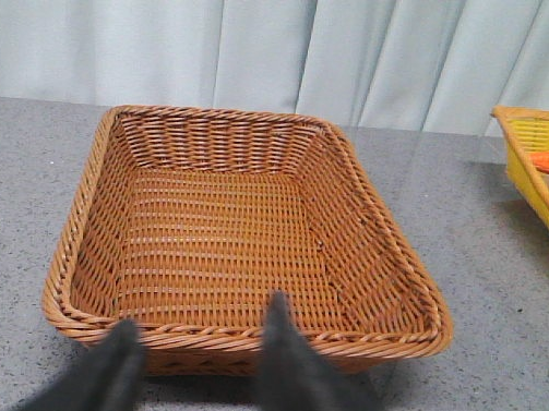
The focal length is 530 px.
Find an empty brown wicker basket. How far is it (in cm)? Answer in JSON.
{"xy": [245, 337], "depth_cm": 29.1}
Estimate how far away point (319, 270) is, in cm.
44.2
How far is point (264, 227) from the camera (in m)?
0.489
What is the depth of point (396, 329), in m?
0.348
